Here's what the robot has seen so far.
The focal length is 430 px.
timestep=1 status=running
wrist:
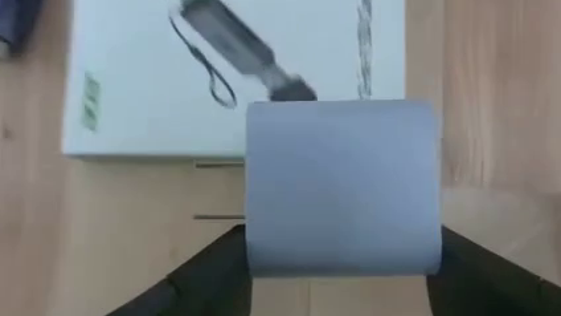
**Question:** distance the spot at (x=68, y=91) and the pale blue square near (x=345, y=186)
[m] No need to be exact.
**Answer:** 0.11 meters

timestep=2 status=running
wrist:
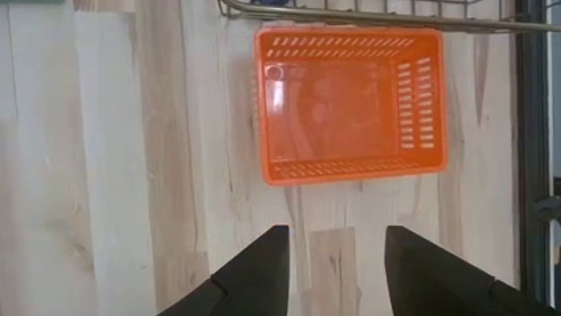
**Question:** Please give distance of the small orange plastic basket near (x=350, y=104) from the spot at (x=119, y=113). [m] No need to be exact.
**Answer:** 0.19 meters

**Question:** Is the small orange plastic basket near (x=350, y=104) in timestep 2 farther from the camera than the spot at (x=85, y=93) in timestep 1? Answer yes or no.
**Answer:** yes

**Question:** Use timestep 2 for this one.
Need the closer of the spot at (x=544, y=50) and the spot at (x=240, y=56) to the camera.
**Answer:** the spot at (x=240, y=56)

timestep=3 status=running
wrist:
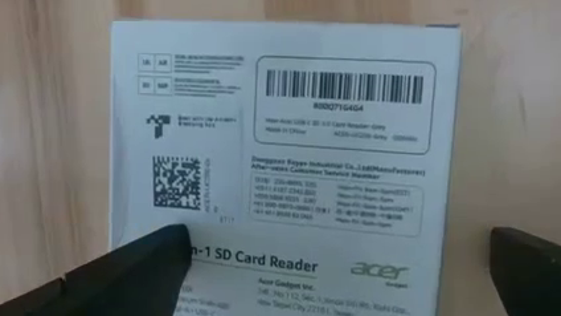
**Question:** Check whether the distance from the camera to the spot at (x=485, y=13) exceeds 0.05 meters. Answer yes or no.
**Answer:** yes

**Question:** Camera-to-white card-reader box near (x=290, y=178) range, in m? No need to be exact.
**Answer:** 0.10 meters

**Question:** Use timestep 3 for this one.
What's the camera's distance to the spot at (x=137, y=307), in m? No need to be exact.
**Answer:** 0.08 meters

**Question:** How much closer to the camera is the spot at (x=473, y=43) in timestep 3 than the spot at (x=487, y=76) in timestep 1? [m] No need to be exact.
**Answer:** 0.06 meters

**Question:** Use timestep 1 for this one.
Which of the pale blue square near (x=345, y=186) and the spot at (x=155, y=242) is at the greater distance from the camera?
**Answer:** the spot at (x=155, y=242)

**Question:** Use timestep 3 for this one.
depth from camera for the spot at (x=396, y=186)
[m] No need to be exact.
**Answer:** 0.10 meters

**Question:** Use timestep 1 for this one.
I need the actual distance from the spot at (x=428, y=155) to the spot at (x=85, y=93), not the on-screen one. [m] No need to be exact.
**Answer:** 0.11 meters

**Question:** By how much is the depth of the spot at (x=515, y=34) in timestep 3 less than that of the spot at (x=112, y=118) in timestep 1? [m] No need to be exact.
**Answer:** 0.06 meters

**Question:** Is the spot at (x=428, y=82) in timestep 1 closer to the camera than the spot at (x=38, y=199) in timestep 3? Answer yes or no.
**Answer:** no

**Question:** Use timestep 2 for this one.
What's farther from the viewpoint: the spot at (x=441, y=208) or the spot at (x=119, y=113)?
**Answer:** the spot at (x=441, y=208)

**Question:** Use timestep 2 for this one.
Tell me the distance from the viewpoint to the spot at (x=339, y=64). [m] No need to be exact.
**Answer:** 0.38 meters

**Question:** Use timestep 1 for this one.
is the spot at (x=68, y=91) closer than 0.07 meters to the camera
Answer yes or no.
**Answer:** no

